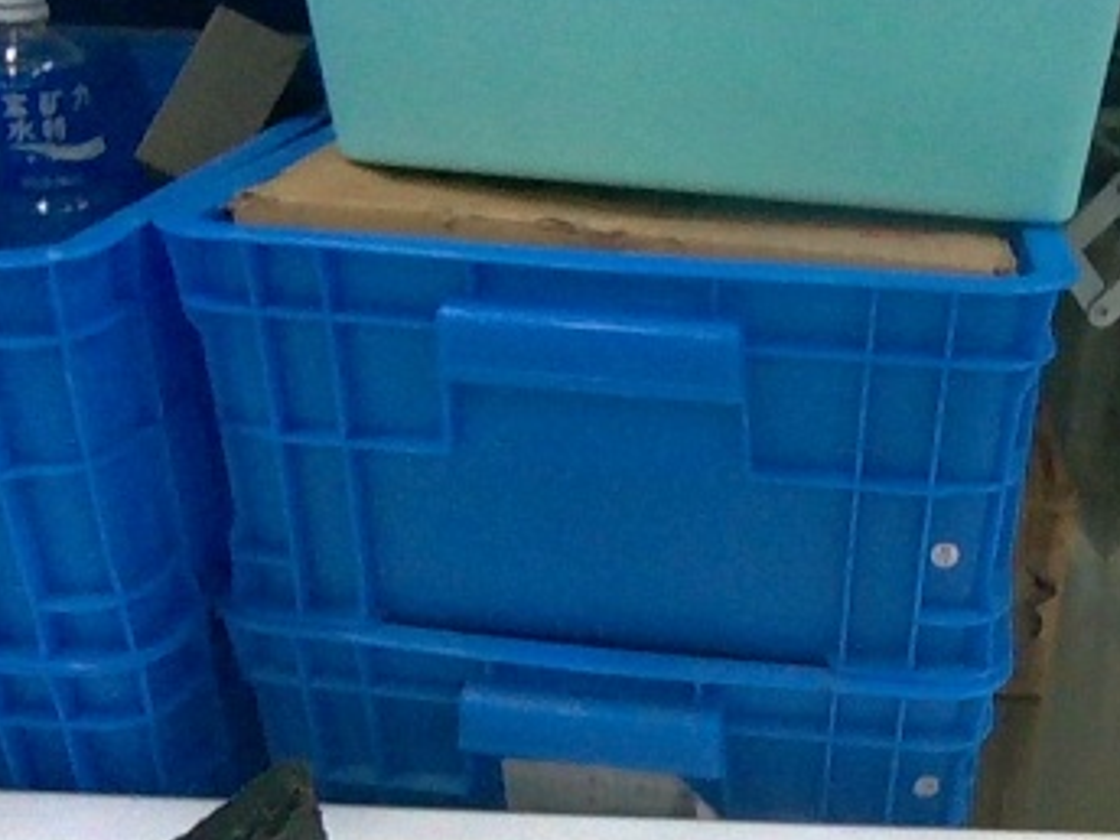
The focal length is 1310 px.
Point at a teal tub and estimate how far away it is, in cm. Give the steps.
Pixel: (630, 34)
Opposite edges: (313, 18), (1106, 66)
Size in the image = √((1106 - 313)² + (66 - 18)²) = 794 px
True size ≈ 29.9 cm
Distance from the camera = focal length · true size / size in the image = 1310 · 29.9 / 794 = 49.3 cm
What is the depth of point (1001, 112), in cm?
46.9
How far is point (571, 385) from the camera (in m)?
0.443
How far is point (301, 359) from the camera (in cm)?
46.2
